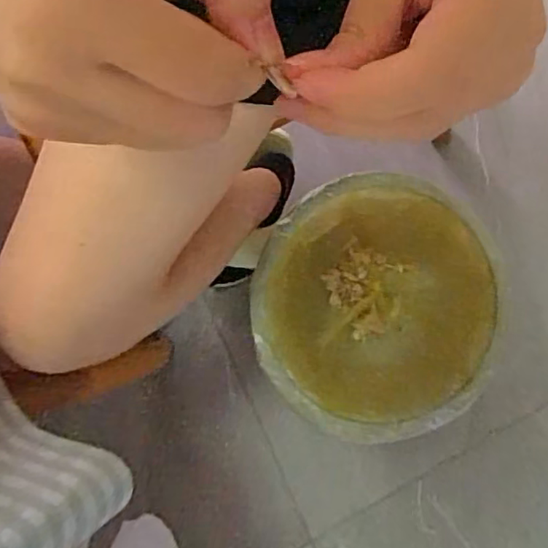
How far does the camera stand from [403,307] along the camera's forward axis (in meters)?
0.83

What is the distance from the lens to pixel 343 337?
0.85 metres

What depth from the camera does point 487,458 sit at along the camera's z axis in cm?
86.5

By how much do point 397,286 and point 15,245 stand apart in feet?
1.76

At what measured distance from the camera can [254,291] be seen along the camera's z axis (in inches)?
24.35

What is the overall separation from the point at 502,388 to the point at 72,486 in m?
0.65

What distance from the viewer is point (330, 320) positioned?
84.3cm

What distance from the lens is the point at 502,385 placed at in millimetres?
874

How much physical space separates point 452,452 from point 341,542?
19.7cm

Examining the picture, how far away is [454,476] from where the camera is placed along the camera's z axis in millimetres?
871

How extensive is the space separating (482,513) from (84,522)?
2.047 feet

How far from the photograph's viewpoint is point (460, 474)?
870mm

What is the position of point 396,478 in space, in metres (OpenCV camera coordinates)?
(0.189, 0.284, 0.889)

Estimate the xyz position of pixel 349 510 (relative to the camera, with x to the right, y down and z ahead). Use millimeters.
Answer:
(123, 323, 899)

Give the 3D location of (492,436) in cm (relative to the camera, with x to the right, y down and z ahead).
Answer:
(33.1, 23.4, 86.6)

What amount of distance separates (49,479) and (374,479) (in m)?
0.57

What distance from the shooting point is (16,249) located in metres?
0.43

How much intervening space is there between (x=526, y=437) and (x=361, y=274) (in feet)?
1.14
